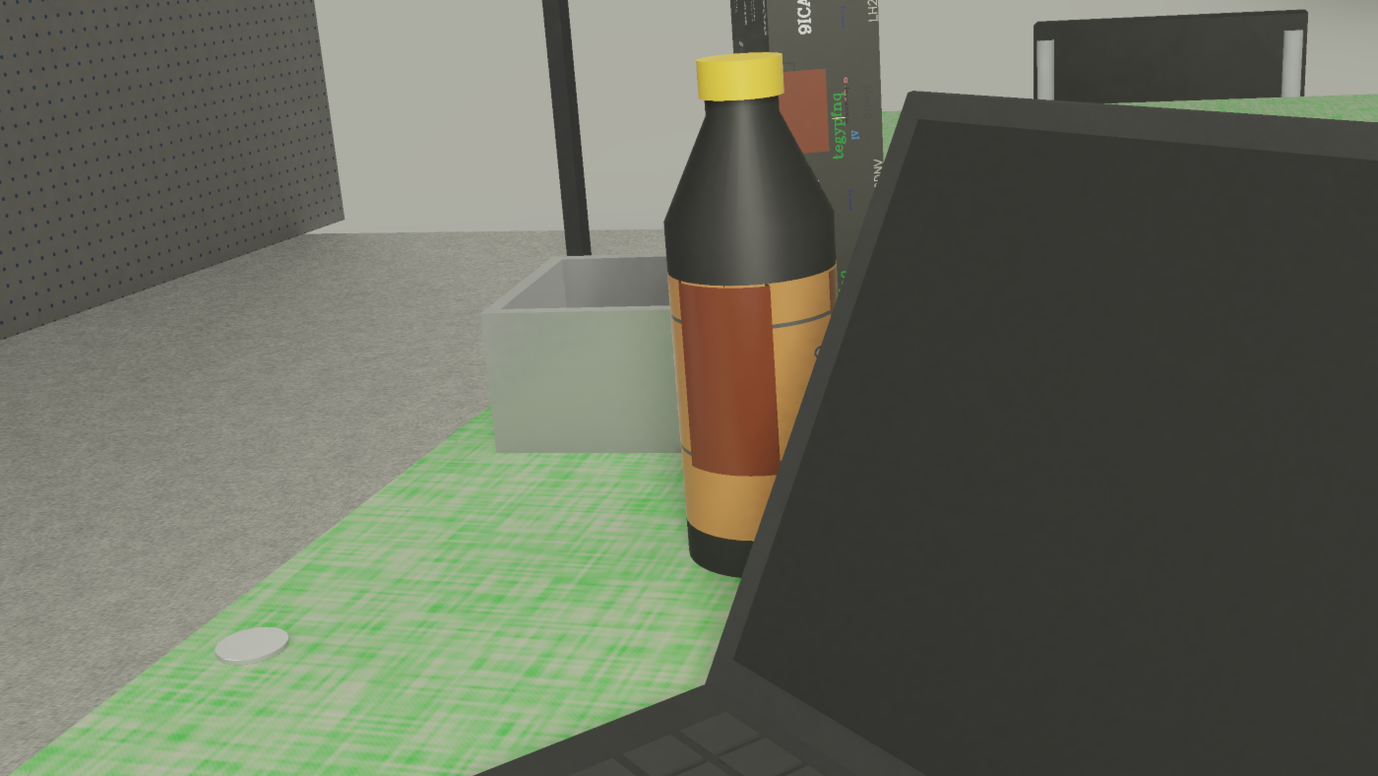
What's the range from the camera to the bottle at column 743, row 300 in mm? Tell me briefly. Around 517mm.
What's the range from the camera to the coin at column 252, row 646 in mm? Tell me briefly. Around 520mm.
What's the range from the camera to the point at column 1342, row 111 in mm? Tell me briefly. Around 1529mm.
What's the range from the camera to the point at column 652, row 563 in mm? Tell me briefly. Around 568mm.
What's the range from the camera to the point at column 1164, row 598 in mm? Tell me briefly. Around 339mm.
What's the range from the camera to the point at column 1353, row 277 in mm? Tell me briefly. Around 323mm.
Give the 3D distance separating the bottle at column 743, row 300 and the point at column 1314, row 643. Report lengths in mm. Answer in a sentence. I get 249mm.
Tell which is farther away: the point at column 641, row 478 or the point at column 868, row 249. Tell me briefly. The point at column 641, row 478, I'd say.
